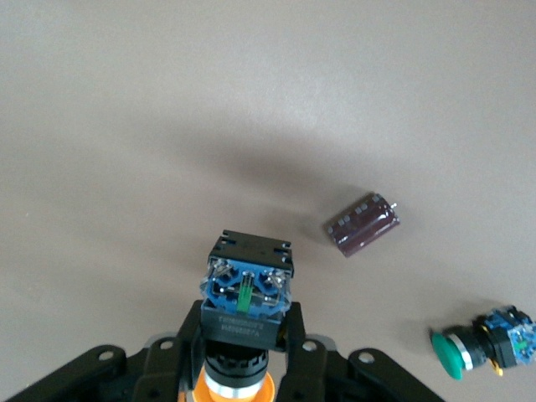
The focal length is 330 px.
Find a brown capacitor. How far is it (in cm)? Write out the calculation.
Position in the image: (363, 224)
Endpoints: (333, 243), (390, 203)
Size in pixels = sqrt((390 - 333)^2 + (243 - 203)^2) = 70 px
Actual size ≈ 5.3 cm
Distance = focal length * actual size / size in pixels = 330 * 5.3 / 70 = 25.0 cm
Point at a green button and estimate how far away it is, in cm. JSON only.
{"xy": [481, 342], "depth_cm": 27.2}
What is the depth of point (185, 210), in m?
0.28
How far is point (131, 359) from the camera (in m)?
0.12
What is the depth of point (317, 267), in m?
0.29
